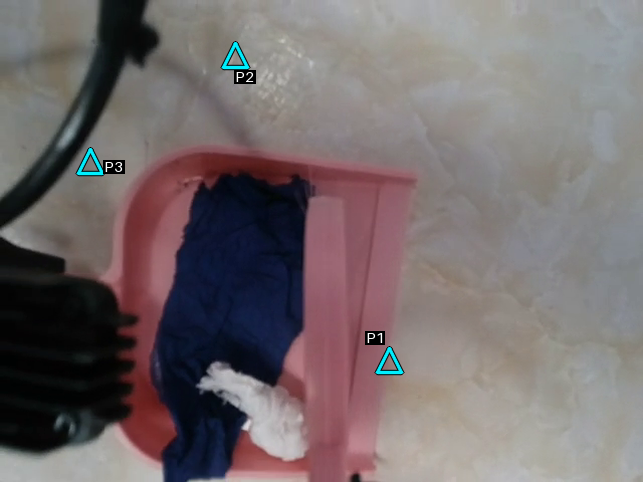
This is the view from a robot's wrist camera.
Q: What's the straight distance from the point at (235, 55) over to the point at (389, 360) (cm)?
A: about 16.0 cm
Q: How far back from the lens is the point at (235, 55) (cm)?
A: about 22.7 cm
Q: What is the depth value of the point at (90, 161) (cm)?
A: about 22.9 cm
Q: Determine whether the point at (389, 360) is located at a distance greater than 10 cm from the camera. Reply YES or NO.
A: YES
